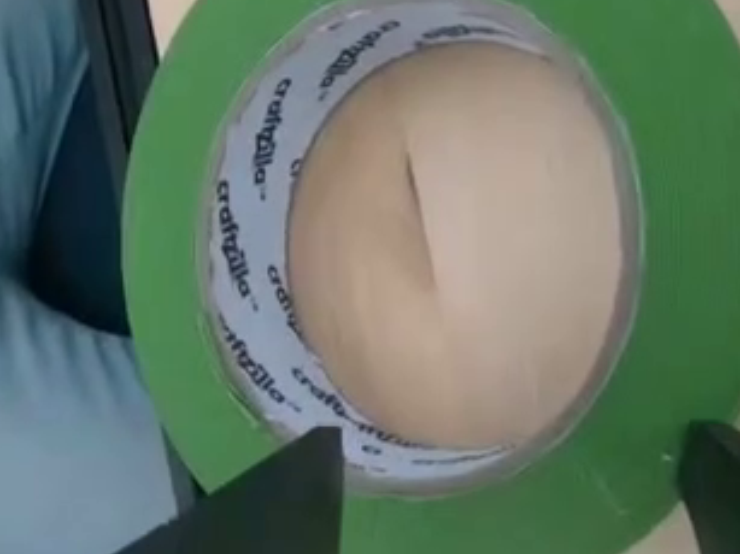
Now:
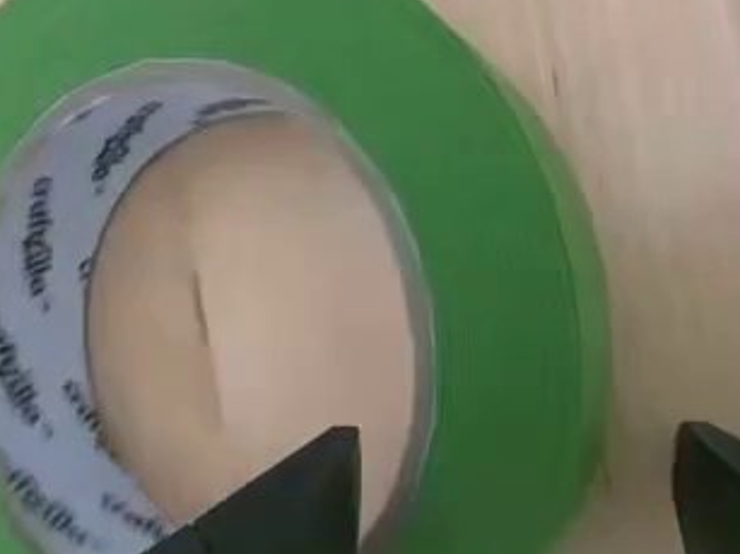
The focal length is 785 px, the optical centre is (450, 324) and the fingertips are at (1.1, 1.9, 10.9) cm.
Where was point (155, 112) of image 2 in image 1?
[390, 30]
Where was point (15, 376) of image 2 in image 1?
[235, 253]
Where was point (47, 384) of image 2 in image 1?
[255, 264]
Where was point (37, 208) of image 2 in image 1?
[273, 106]
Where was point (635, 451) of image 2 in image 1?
out of view
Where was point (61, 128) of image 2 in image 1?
[316, 34]
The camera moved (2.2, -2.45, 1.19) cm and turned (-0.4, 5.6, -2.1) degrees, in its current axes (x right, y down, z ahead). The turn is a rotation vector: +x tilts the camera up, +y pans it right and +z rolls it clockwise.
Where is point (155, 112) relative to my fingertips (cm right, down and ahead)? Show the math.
Match in image 1: (390, 30)
Lens distortion: small
With the camera's turn undone = (390, 30) rotated by (0.4, -5.6, 2.1) degrees = (323, 17)
Shift in x = 323 − 155 = 168 px
Pixels from centre = 323 − 450 = -127 px
Depth = (focal length × move right − pixels from centre × move ahead) ÷ shift = (785 × 2.2 − (-127) × 1.19) ÷ 168 = (1727 − (-151.13)) ÷ 168 = 1878.13 ÷ 168 = 11.2 cm
Right of the camera = (x − centre x) × depth ÷ focal length = (155 − 450) × 11.2 ÷ 785 = -4.2 cm
Down from the camera = (y − centre y) × depth ÷ focal length = (112 − 324) × 11.2 ÷ 785 = -3.0 cm
Offset = (right, down, depth) − fingertips = (-4.2, -3.0, 11.2) − (1.1, 1.9, 10.9) = (-5.3, -4.9, 0.3) cm
Between the fingers? no
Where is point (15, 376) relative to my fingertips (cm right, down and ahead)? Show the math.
Match in image 1: (235, 253)
Lens distortion: small
With the camera's turn undone = (235, 253) rotated by (0.4, -5.6, 2.1) degrees = (153, 236)
Shift in y = 236 − 376 = -140 px
Pixels from centre = 236 − 324 = -88 px
Depth = (focal length × move down − pixels from centre × move ahead) ÷ shift = (785 × (-2.45) − (-88) × 1.19) ÷ (-140) = (-1923.25 − (-104.72)) ÷ (-140) = -1818.53 ÷ (-140) = 13.0 cm
Right of the camera = (x − centre x) × depth ÷ focal length = (15 − 450) × 13.0 ÷ 785 = -7.2 cm
Down from the camera = (y − centre y) × depth ÷ focal length = (376 − 324) × 13.0 ÷ 785 = 0.9 cm
Offset = (right, down, depth) − fingertips = (-7.2, 0.9, 13.0) − (1.1, 1.9, 10.9) = (-8.3, -1.0, 2.1) cm
Between the fingers? no
